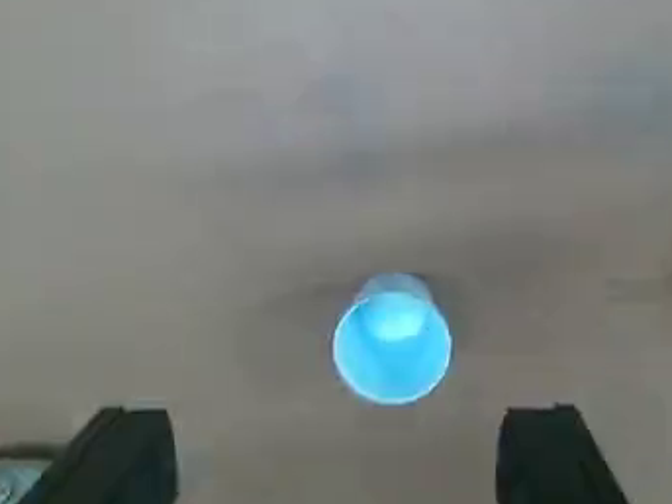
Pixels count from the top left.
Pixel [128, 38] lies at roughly 21.4 inches from the camera.
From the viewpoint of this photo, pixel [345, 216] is 22.3 inches away.
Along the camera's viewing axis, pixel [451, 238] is 22.2 inches out.
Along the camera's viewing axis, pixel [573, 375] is 22.9 inches out.
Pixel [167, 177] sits 22.4 inches from the camera.
